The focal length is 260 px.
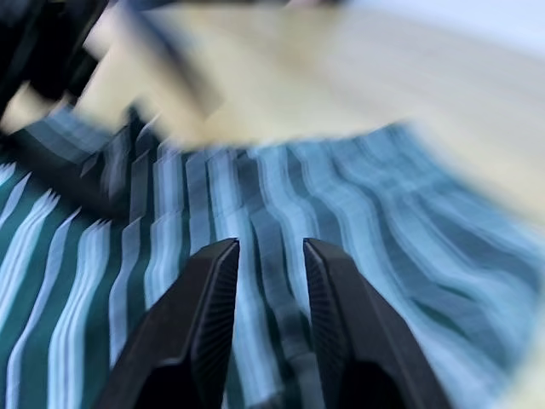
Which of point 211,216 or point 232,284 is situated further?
point 211,216

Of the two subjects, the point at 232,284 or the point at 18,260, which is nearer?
the point at 232,284

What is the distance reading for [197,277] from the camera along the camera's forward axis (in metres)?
0.069

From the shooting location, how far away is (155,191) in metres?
0.181

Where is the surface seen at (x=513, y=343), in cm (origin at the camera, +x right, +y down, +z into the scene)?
(10.5, 5.4, 11.1)

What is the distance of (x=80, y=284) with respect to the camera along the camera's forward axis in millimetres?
142

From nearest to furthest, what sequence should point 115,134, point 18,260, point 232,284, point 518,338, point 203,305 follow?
point 203,305, point 232,284, point 518,338, point 18,260, point 115,134

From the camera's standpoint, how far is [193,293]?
0.064 meters

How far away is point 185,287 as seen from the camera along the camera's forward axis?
0.214 ft

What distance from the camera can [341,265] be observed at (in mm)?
72

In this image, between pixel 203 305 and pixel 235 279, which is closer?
pixel 203 305

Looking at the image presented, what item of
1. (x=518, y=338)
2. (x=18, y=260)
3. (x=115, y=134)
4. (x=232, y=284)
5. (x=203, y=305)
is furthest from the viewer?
(x=115, y=134)

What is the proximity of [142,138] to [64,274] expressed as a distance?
11.6 centimetres

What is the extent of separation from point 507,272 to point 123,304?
0.659ft

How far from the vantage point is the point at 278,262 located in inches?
5.64

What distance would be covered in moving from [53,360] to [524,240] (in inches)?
10.04

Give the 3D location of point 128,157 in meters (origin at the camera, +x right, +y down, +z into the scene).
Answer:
(-0.109, -0.048, 0.197)

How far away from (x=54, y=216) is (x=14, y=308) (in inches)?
2.32

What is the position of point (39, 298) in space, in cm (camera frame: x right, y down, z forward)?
(-12.3, 4.2, 13.6)

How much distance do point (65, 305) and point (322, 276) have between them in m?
0.140

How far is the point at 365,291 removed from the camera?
0.211ft

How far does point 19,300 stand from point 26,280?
0.011 m

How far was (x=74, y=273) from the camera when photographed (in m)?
0.146
